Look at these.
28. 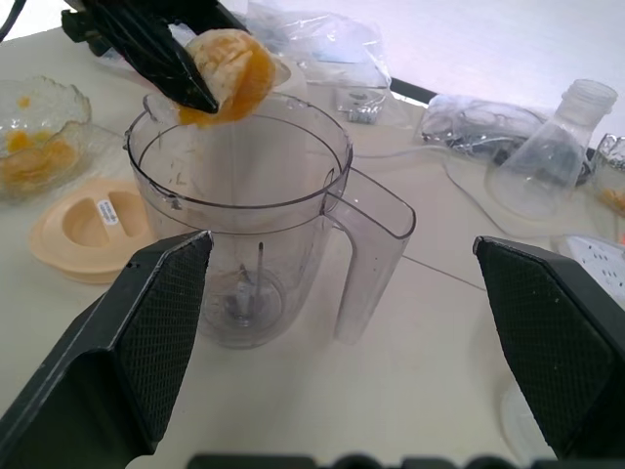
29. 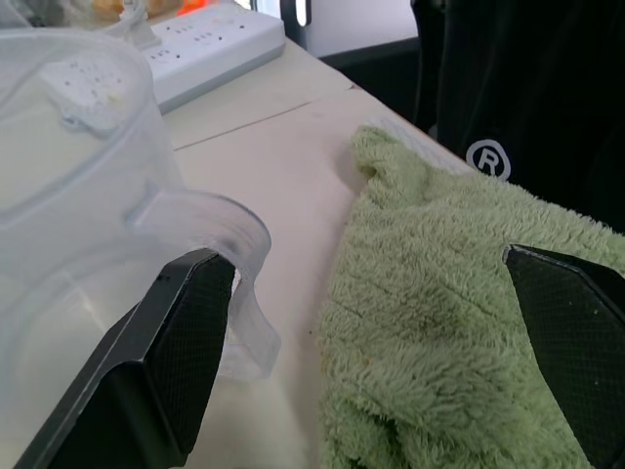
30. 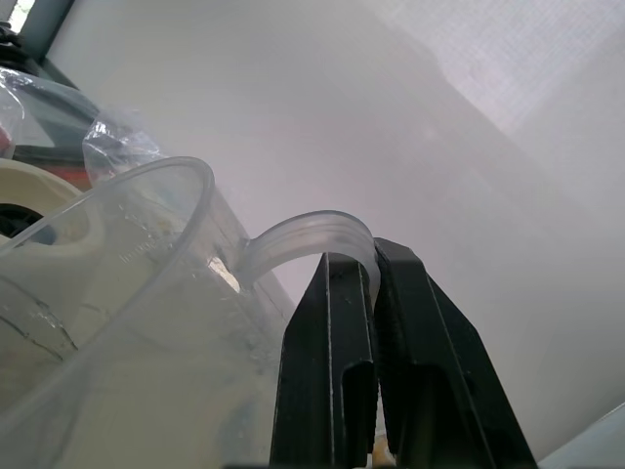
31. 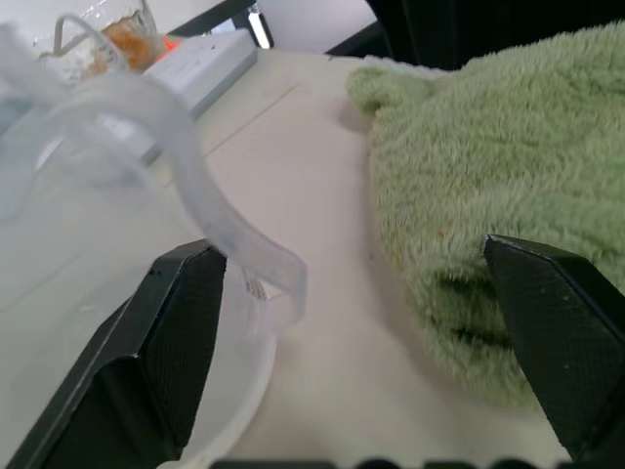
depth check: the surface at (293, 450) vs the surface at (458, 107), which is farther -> the surface at (458, 107)
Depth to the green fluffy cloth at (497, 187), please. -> 11.0cm
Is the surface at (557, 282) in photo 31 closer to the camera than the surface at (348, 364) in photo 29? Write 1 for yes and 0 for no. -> 1
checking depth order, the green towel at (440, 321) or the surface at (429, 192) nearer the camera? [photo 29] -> the green towel at (440, 321)
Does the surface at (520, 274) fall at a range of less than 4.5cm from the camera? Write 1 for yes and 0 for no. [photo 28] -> 0
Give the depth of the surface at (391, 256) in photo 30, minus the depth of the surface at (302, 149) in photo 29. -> -17.2cm
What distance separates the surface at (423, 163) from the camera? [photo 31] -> 13.5cm
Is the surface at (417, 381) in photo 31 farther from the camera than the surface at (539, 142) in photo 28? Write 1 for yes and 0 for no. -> 0
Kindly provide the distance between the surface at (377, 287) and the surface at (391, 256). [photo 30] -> 0.7cm
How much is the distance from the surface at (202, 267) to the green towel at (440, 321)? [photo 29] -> 7.8cm
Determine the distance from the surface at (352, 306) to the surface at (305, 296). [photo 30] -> 1.0cm
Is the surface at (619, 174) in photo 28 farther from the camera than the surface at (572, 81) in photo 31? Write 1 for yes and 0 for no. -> 1
